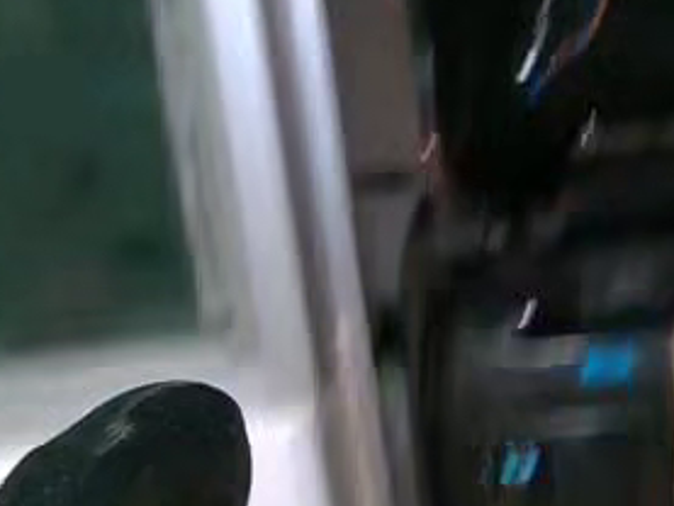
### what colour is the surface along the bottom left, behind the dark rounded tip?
white or very pale

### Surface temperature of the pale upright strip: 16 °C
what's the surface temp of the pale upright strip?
16 °C

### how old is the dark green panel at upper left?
can't tell from a photo

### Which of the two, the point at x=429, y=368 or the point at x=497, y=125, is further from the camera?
point at x=497, y=125

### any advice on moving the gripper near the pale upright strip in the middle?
Go slowly and get a sharper image first, since the blur makes its edges hard to judge.

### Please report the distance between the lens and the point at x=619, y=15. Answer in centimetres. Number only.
94.4

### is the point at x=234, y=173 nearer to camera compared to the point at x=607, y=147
yes

